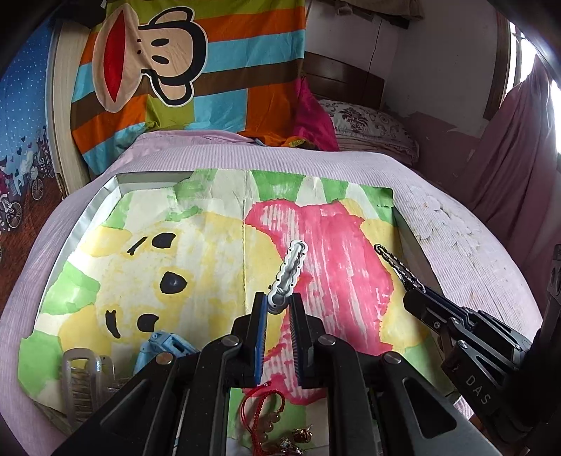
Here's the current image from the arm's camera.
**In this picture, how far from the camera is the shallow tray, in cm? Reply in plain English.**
By my estimate, the shallow tray is 16.7 centimeters from the camera.

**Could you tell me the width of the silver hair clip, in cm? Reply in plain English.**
The width across the silver hair clip works out to 1.3 centimeters.

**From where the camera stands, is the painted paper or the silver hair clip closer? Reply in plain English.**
From the camera's viewpoint, the closer of the painted paper and the silver hair clip is the silver hair clip.

